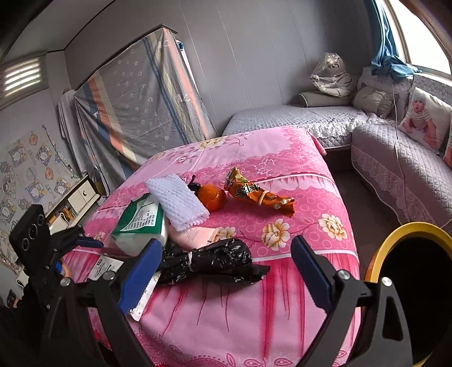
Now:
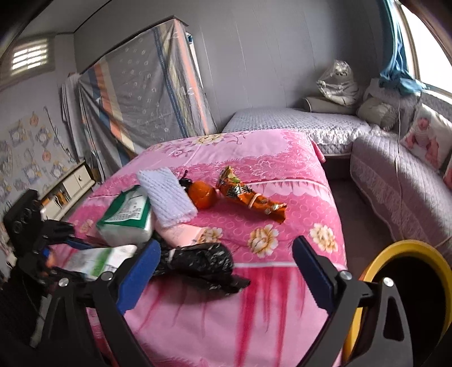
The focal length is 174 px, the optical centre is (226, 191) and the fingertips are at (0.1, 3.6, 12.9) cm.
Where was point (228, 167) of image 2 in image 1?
[235, 168]
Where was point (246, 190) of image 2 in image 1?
[254, 189]
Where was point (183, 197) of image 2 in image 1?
[194, 200]
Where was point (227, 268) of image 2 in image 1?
[246, 259]
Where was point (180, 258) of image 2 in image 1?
[199, 260]
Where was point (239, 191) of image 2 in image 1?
[248, 190]
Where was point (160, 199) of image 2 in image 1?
[172, 205]
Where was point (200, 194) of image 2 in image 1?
[210, 197]
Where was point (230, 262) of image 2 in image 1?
[248, 254]
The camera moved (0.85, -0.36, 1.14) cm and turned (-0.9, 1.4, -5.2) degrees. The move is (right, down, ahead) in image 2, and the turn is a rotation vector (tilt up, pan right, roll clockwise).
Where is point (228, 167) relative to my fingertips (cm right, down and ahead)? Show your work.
Same point in image 1: (235, 168)
Lens distortion: small
Corrected for the turn = (235, 168) rotated by (0.9, -1.4, 5.2) degrees = (233, 166)
Parallax in x = 233 - 228 = 5 px, too small to triangulate
Estimated depth ≈ 32.1 cm
Right of the camera ≈ 0.5 cm
Down from the camera ≈ -4.6 cm
From the fingertips = (right, down, depth) - fingertips = (0.5, -4.6, 32.1) - (0.1, 3.6, 12.9) = (0.4, -8.2, 19.2) cm
Between the fingers? no
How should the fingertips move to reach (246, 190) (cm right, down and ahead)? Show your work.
Same point in image 1: (254, 189)
Lens distortion: small
Corrected for the turn = (254, 189) rotated by (0.9, -1.4, 5.2) degrees = (250, 189)
Parallax in x = 250 - 246 = 4 px, too small to triangulate
Estimated depth ≈ 28.7 cm
Right of the camera = (x - centre x) × depth / focal length = (246 - 226) × 28.7 / 174 = 3.3 cm
Down from the camera = (y - centre y) × depth / focal length = (190 - 191) × 28.7 / 174 = -0.2 cm
From the fingertips = (right, down, depth) - fingertips = (3.3, -0.2, 28.7) - (0.1, 3.6, 12.9) = (3.2, -3.8, 15.8) cm
Between the fingers? no
